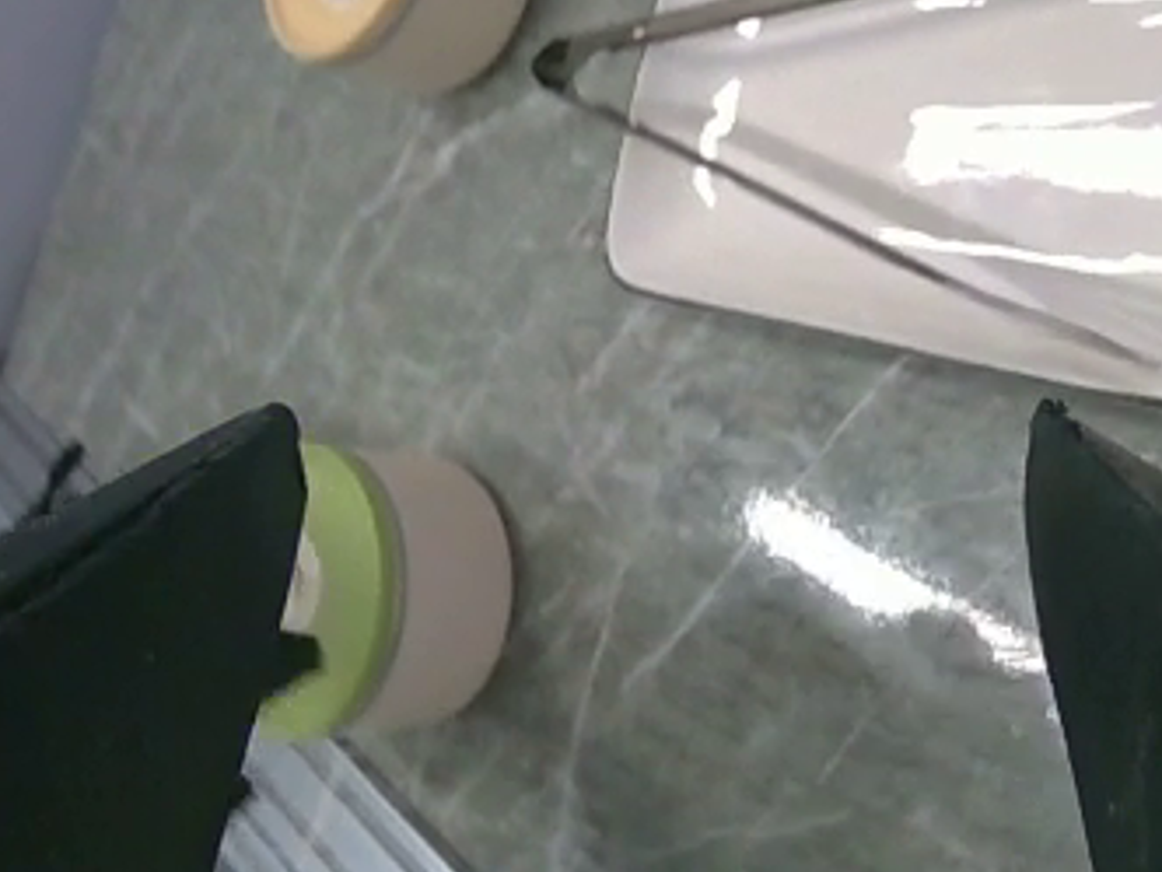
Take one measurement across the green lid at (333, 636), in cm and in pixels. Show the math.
Actual span ~ 10.1 cm
Edges: (318, 736), (360, 470)
Apparent span = sqrt((360 - 318)**2 + (736 - 470)**2) = 269 px
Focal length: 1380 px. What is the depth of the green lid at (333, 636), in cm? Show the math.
Depth = focal length * actual span / apparent span = 1380 * 10.1 / 269 = 51.8 cm
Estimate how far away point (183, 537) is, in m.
0.115
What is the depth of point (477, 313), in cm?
61.3
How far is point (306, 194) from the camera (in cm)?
72.0
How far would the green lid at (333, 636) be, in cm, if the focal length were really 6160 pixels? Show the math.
Depth = focal length * actual span / apparent span = 6160 * 10.1 / 269 = 231.3 cm
